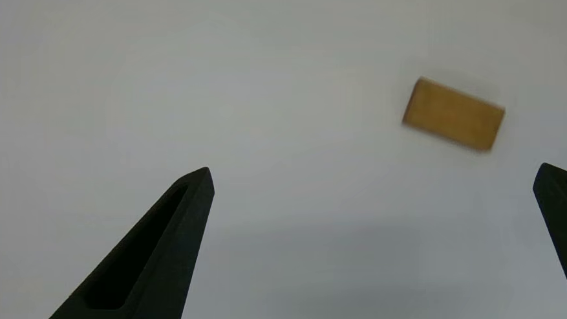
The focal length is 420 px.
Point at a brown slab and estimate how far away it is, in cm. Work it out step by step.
Pixel: (454, 114)
Edges: (409, 99), (498, 133)
Span in pixels = sqrt((498 - 409)^2 + (133 - 99)^2) = 95 px
Real span ≈ 6.8 cm
Distance from the camera = focal length * real span / span in pixels = 420 * 6.8 / 95 = 30.1 cm
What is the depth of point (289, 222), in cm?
32.3
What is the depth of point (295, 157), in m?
0.323
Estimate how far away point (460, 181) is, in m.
0.322
